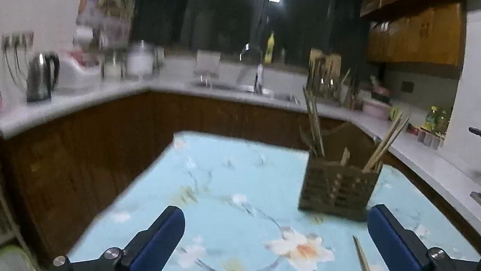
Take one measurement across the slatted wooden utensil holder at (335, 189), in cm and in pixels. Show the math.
True span ~ 18.9 cm
Edge pixels: (333, 214), (352, 125)
Span in pixels = sqrt((352 - 333)**2 + (214 - 125)**2) = 91 px
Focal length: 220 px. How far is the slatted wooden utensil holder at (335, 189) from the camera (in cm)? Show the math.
Depth = focal length * true span / span in pixels = 220 * 18.9 / 91 = 45.7 cm
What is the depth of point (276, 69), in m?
1.859
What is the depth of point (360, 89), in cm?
189.2
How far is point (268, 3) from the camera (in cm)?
182.9
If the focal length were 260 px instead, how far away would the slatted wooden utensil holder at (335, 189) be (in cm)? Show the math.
Depth = focal length * true span / span in pixels = 260 * 18.9 / 91 = 54.0 cm
